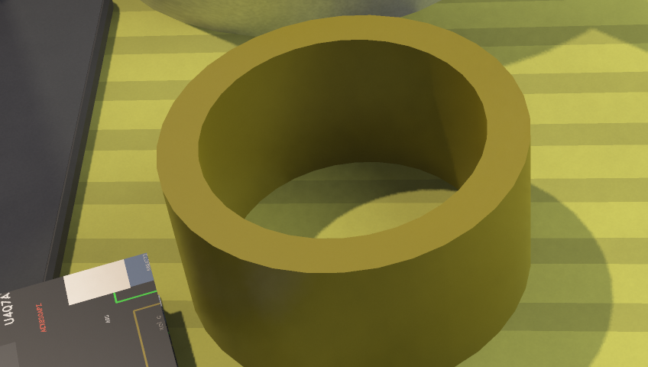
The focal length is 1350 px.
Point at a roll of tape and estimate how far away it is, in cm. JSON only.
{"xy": [344, 117], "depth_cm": 40.2}
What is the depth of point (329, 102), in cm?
39.8
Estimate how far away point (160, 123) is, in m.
0.438
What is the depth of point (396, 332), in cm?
33.8
